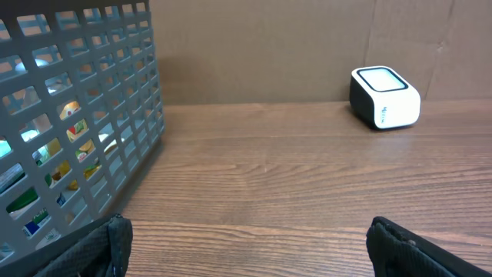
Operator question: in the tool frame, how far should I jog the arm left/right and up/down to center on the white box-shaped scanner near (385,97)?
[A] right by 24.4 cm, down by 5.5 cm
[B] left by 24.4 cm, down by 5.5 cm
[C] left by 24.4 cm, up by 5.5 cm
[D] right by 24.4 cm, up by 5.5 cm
A
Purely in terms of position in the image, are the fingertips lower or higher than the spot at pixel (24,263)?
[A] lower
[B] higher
B
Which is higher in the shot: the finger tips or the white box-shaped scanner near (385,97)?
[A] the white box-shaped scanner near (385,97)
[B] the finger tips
A
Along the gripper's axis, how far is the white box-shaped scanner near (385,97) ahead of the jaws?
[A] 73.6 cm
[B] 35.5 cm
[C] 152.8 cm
B
